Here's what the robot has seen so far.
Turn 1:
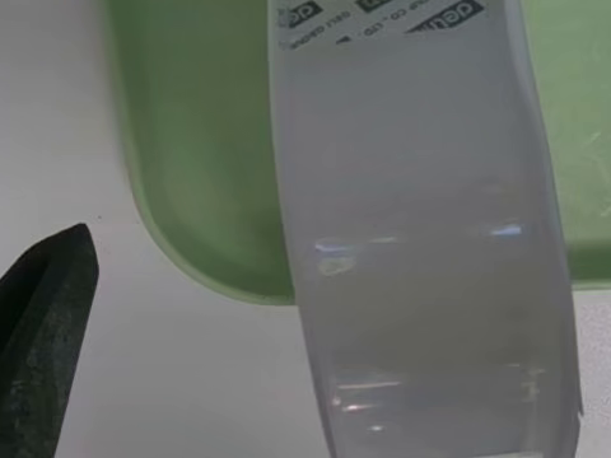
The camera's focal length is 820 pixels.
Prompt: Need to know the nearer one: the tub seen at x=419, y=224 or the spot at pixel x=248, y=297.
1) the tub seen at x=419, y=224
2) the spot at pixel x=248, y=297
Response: 1

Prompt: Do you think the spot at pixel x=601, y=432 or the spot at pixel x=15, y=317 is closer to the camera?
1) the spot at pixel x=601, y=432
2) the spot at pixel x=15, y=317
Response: 2

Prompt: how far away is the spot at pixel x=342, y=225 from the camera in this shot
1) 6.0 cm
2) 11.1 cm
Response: 2

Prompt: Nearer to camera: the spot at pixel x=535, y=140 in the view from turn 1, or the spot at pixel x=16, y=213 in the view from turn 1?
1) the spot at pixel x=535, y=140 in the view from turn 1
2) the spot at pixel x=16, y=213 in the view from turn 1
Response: 1

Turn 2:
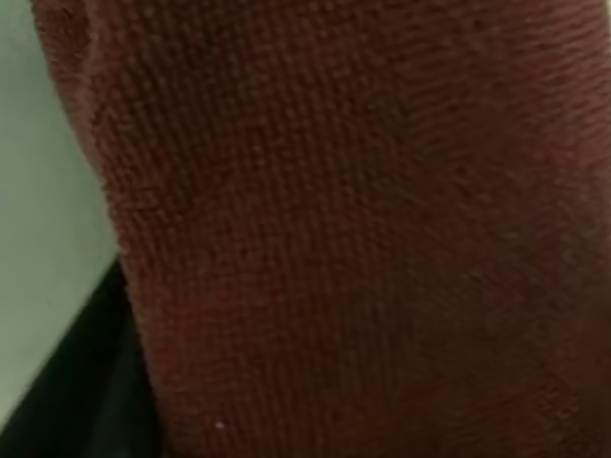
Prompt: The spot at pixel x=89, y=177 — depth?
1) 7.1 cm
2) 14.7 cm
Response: 2

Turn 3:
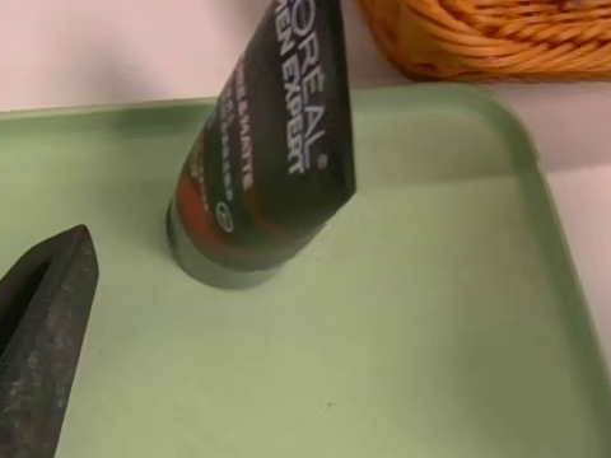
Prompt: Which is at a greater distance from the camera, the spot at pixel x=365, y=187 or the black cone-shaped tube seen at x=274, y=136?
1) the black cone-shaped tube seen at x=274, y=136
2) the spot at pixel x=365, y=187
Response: 2

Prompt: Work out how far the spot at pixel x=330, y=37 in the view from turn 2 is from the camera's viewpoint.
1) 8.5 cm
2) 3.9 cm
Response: 1

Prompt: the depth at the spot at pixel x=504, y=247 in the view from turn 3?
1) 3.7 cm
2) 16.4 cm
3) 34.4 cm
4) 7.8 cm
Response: 3

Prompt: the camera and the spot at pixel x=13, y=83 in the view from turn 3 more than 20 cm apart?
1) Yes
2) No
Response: 1

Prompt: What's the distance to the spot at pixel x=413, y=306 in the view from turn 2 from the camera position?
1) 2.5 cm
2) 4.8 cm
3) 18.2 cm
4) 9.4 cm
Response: 4

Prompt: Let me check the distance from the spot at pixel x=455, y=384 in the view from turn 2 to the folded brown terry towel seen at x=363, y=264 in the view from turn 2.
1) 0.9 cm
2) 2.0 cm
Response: 2

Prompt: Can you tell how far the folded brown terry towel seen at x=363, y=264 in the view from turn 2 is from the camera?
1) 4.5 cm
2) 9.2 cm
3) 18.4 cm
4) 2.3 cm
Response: 2

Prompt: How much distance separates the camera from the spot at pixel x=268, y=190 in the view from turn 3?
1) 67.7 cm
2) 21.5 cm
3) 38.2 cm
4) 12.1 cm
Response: 2

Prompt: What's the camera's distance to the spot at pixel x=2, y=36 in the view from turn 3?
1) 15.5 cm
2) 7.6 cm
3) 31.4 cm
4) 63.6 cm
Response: 3

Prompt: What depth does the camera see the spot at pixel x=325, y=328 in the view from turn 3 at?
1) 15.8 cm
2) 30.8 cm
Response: 2

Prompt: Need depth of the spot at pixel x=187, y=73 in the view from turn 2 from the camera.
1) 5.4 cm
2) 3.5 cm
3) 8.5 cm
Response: 3

